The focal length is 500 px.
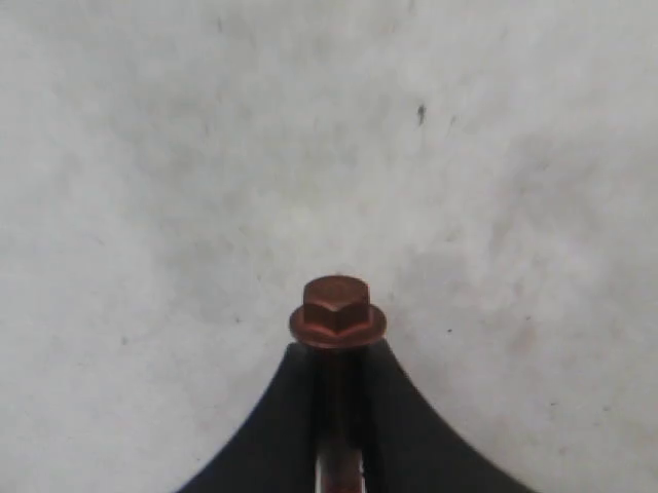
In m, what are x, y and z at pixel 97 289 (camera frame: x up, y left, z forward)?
(-0.024, 0.093, 0.200)

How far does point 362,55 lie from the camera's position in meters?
0.191

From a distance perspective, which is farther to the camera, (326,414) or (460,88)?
(460,88)

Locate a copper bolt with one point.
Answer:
(338, 313)

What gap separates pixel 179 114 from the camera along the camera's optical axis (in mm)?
199

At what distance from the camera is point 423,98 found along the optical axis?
0.188 metres

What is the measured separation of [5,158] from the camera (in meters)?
0.208

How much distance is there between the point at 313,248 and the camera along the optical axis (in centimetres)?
19.0

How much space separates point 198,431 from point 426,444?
0.144m

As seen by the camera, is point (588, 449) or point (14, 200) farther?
point (14, 200)

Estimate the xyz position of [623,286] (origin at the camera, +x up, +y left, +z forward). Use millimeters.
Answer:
(-20, -101, 177)

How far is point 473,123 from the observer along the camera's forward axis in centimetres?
18.5

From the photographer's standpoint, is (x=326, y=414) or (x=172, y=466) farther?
(x=172, y=466)

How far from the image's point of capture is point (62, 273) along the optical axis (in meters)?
0.202

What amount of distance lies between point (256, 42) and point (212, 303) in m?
0.102

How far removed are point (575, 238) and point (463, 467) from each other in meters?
0.135

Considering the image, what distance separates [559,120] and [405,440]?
0.147 m

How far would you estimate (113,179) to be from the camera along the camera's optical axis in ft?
0.662
